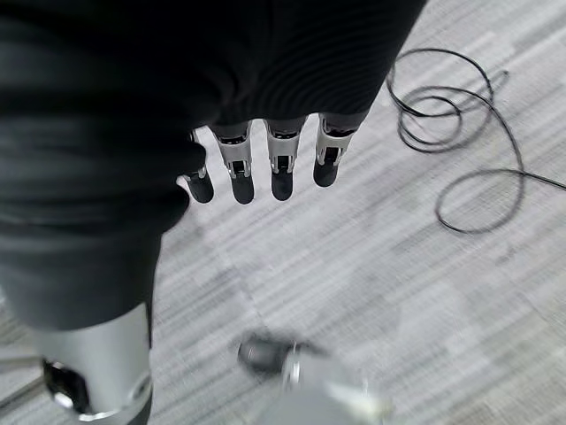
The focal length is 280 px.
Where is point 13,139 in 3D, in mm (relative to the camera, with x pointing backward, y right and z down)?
(-40, -37, -12)

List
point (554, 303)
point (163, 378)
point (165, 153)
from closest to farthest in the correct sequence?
point (165, 153), point (554, 303), point (163, 378)

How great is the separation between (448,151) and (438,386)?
0.48 metres

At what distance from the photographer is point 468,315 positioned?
0.55 meters

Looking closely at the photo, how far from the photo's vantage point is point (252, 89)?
2.47 inches

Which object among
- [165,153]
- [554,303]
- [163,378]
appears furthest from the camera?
[163,378]

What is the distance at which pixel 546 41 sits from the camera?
603 mm

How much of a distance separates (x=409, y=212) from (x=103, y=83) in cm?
65.8

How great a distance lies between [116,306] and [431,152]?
708 mm

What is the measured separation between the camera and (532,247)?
0.54m

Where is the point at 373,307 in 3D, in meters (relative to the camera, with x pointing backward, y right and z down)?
(-0.594, 0.222, 0.174)

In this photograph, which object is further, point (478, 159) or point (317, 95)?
point (478, 159)

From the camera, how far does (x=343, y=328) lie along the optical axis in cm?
60.3

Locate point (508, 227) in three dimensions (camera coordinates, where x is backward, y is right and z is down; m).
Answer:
(-0.555, 0.476, 0.005)

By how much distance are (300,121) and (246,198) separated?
0.395ft

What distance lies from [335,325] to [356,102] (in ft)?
1.96

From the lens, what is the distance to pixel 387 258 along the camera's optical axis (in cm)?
60.4

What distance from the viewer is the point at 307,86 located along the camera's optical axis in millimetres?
66

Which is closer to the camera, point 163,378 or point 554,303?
point 554,303

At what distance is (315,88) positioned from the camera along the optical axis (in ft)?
0.22

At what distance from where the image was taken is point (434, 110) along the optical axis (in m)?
0.65

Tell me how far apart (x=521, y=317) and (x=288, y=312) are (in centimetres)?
44.6

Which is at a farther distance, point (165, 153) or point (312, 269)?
point (312, 269)
